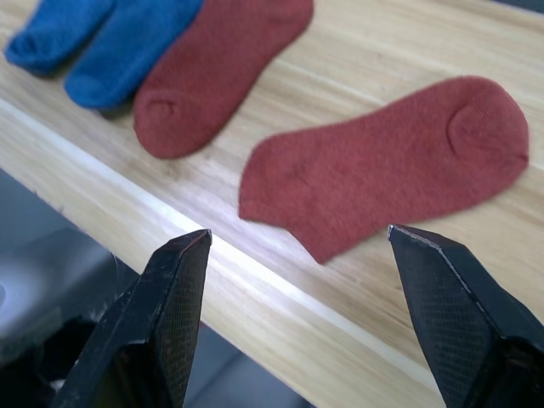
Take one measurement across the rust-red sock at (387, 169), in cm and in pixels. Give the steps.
Real size ≈ 18.4 cm
Edges: (242, 218), (526, 123)
Size in the image = √((526 - 242)² + (218 - 123)²) = 299 px
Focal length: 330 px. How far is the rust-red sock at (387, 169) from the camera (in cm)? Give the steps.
Distance from the camera = focal length × real size / size in the image = 330 × 18.4 / 299 = 20.3 cm
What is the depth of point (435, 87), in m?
0.218
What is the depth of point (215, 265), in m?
0.224
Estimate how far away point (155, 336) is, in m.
0.059
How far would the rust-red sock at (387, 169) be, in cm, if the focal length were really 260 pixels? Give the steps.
Distance from the camera = focal length × real size / size in the image = 260 × 18.4 / 299 = 16.0 cm
